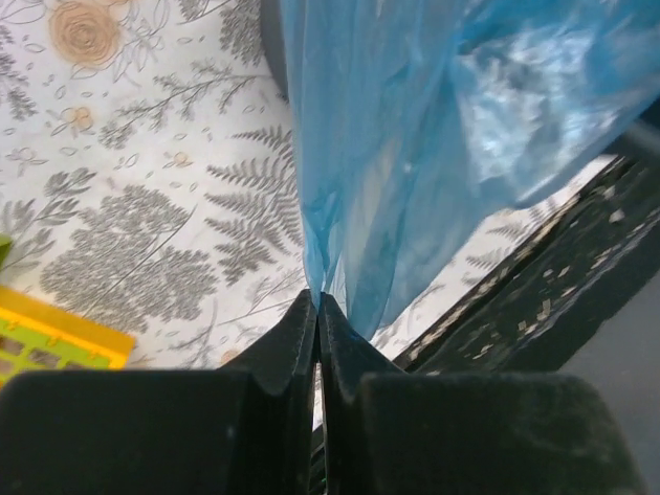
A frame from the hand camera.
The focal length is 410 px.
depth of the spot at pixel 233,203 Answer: Around 30.0 cm.
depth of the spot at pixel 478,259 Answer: Around 36.9 cm.
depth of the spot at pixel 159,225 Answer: Around 28.9 cm.
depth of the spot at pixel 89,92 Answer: Around 26.1 cm.
